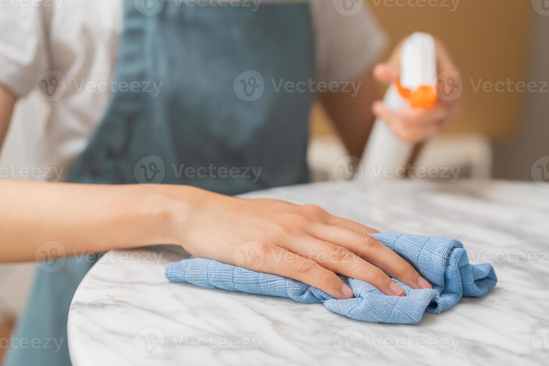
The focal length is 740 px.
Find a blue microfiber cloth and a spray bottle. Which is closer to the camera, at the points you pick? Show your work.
Blue microfiber cloth: pixel (366, 298), depth ≈ 52.4 cm
Spray bottle: pixel (401, 98), depth ≈ 83.6 cm
Comparison: 52.4 < 83.6
Closer to the camera: blue microfiber cloth
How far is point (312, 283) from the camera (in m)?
0.554
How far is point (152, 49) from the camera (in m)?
0.834
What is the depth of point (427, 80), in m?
0.780
